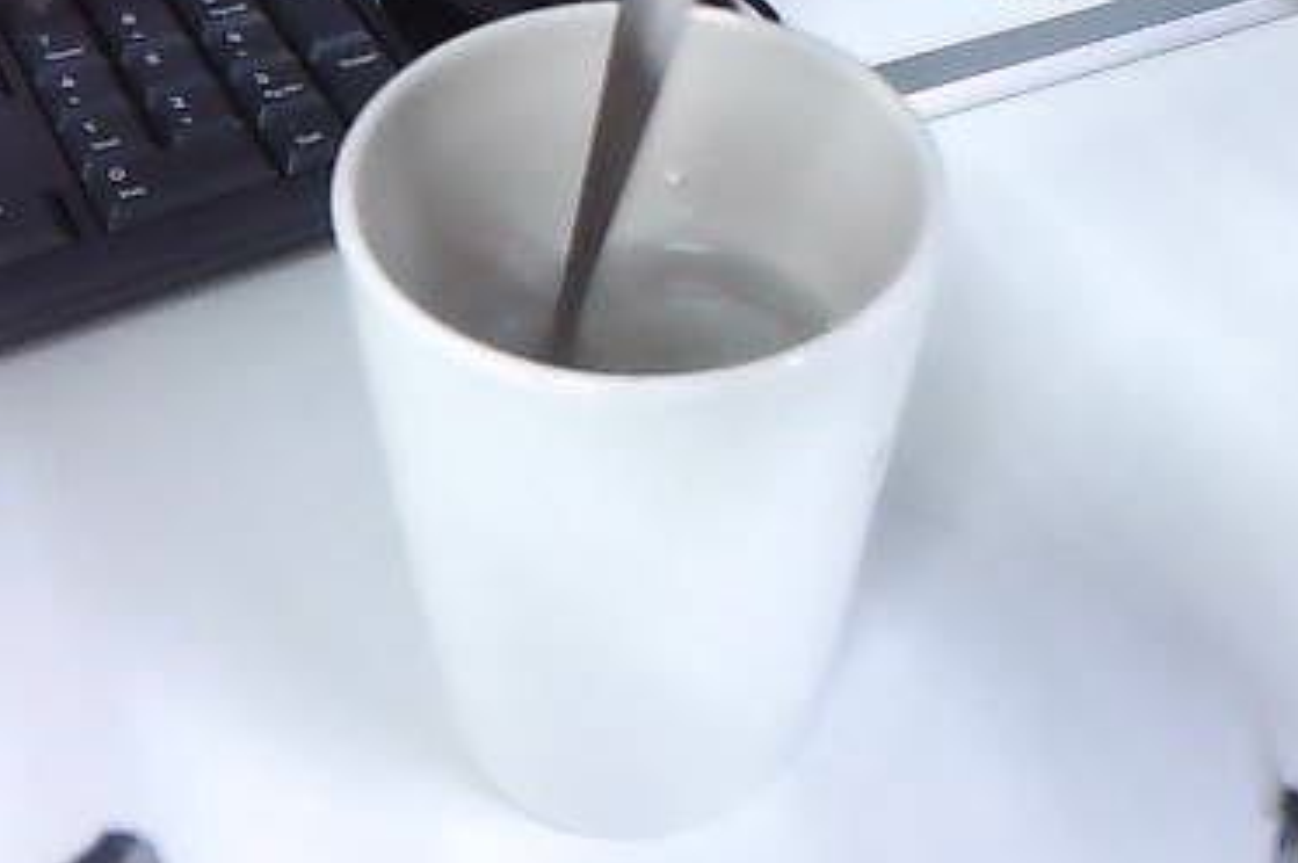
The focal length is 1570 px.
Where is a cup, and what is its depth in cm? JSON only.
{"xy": [638, 401], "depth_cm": 18.3}
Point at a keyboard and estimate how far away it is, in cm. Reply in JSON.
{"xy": [36, 123], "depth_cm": 34.4}
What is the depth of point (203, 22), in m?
0.377
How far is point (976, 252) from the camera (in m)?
0.391
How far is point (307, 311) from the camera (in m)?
0.354
